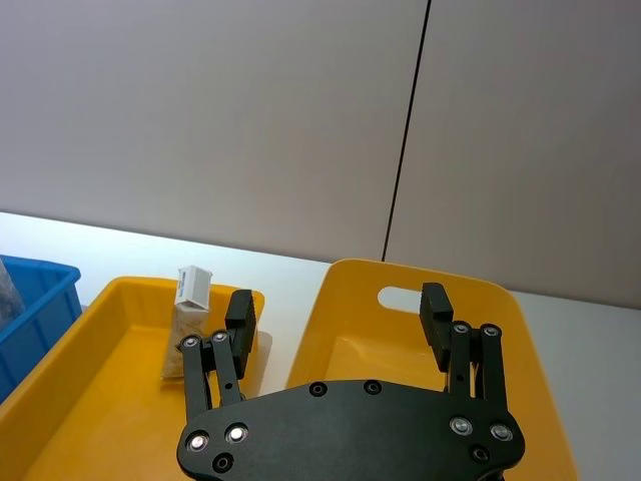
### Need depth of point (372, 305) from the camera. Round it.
0.47 meters.

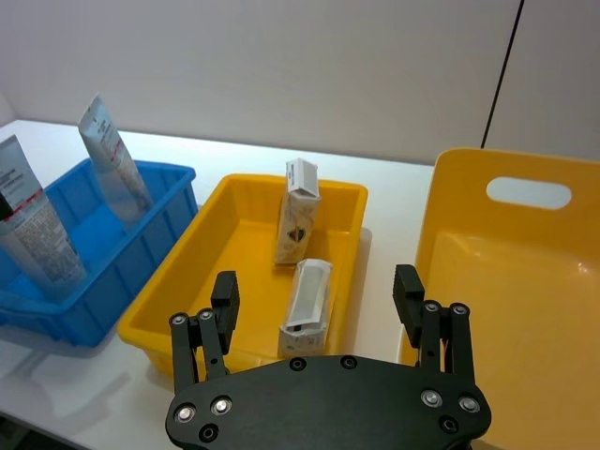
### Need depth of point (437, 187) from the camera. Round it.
0.40 meters.

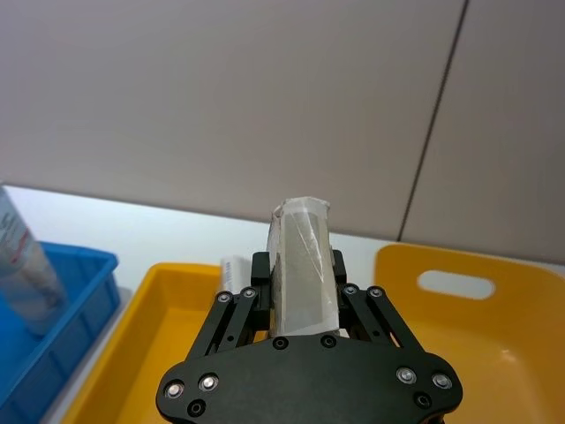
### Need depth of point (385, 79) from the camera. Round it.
0.44 meters.

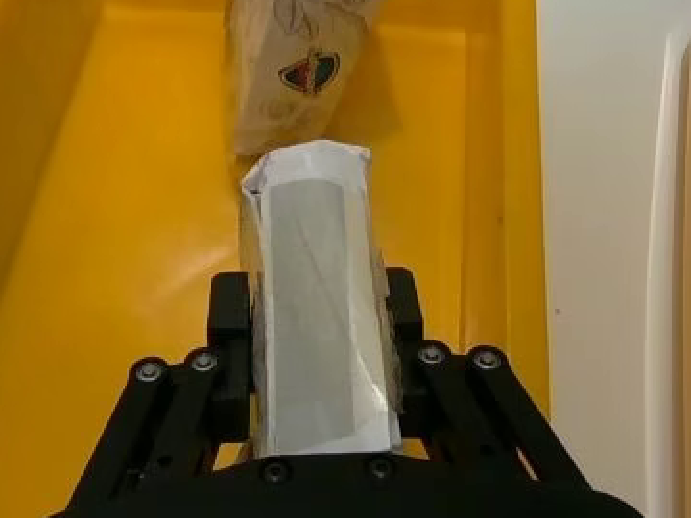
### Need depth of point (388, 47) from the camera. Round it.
0.31 meters.

